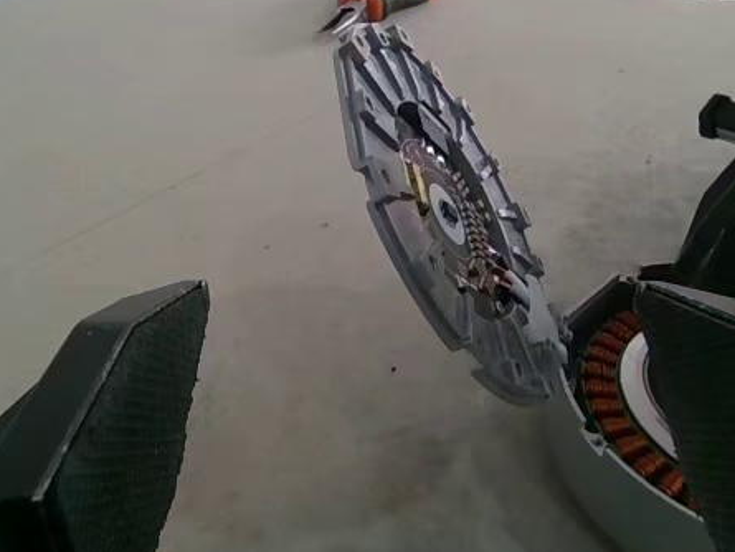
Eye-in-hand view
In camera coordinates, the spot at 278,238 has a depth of 26.6 centimeters.
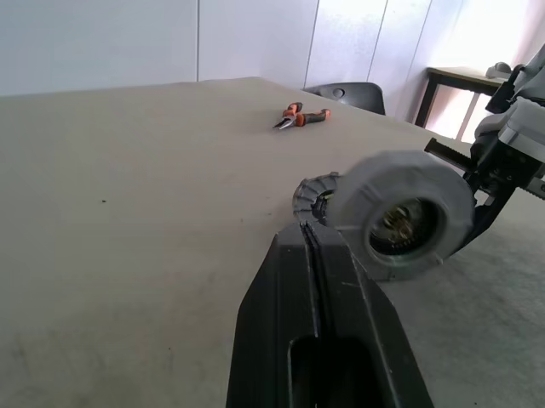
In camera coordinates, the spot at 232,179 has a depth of 36.0 centimeters.
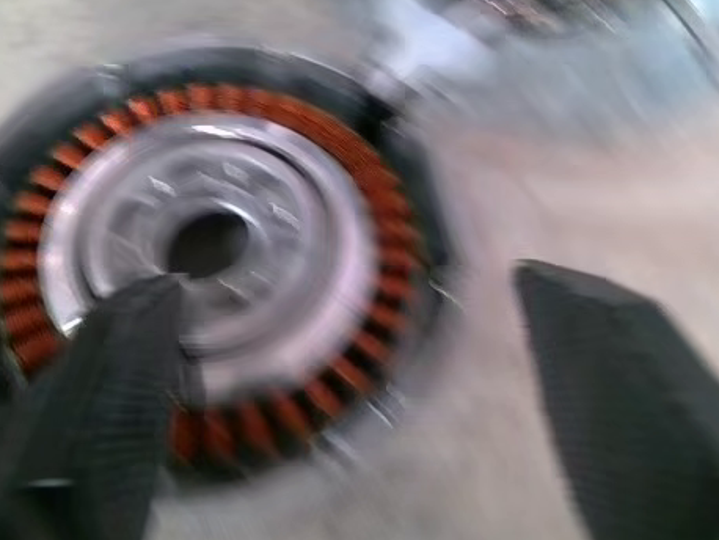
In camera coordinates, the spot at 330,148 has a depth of 12.5 centimeters.
